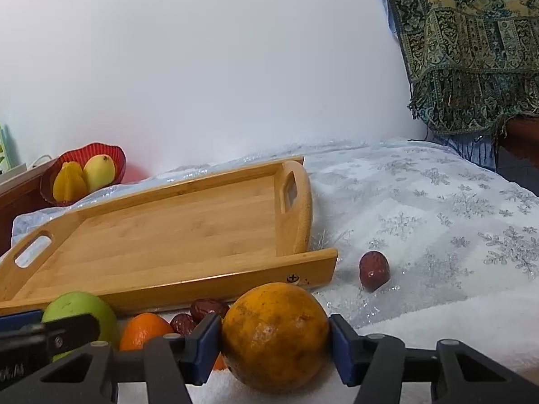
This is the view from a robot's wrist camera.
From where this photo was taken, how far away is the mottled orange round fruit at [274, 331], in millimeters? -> 118 millimeters
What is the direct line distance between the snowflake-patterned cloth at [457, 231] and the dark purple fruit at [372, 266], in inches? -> 4.2 inches
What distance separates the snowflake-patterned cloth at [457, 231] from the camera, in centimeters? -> 26.3 centimeters
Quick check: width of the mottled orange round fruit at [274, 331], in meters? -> 0.041 meters
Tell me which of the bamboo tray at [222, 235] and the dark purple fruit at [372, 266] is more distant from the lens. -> the bamboo tray
